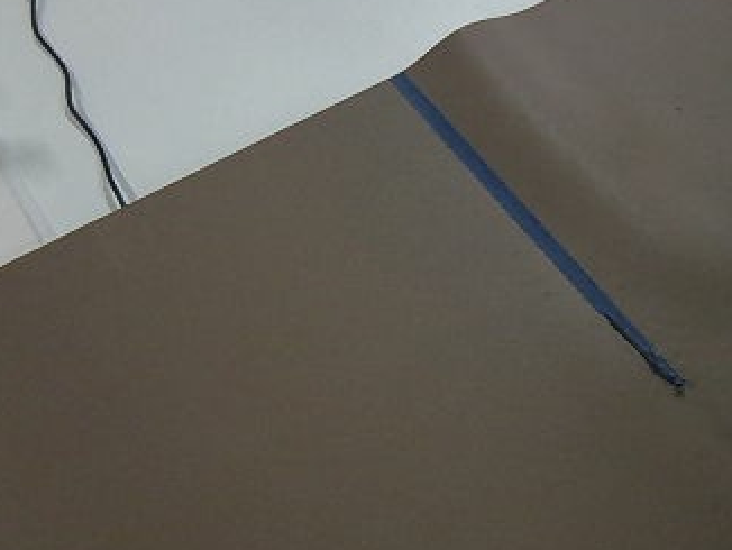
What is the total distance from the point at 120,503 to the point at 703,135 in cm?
36.6

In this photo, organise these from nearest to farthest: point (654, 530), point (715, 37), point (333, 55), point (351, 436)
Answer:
1. point (654, 530)
2. point (351, 436)
3. point (715, 37)
4. point (333, 55)

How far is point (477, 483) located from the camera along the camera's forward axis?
480 mm

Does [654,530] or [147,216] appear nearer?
[654,530]

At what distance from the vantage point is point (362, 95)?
0.614 m

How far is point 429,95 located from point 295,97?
0.579 feet

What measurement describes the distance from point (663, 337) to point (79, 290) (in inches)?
11.76

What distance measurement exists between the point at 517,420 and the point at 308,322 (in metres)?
0.118

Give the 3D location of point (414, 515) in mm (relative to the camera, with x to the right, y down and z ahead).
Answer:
(22, 109, 475)

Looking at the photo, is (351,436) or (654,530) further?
(351,436)

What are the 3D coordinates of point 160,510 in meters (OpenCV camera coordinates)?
(-0.092, 0.107, 0.488)

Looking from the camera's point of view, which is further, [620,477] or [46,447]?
[46,447]

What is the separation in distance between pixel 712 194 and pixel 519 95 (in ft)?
0.414

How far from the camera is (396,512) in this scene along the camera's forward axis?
47.6 cm

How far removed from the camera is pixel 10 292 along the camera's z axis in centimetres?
55.9

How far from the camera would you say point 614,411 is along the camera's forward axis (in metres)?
0.492

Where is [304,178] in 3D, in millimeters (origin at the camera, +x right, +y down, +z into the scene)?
(-34, -53, 585)

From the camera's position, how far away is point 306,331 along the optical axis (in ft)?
1.751

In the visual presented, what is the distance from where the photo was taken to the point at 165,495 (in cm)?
49.2

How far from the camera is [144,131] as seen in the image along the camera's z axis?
0.752 meters

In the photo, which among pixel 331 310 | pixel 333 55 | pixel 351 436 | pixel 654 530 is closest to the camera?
pixel 654 530

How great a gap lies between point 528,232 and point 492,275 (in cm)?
3.3

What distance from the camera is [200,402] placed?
0.517 m
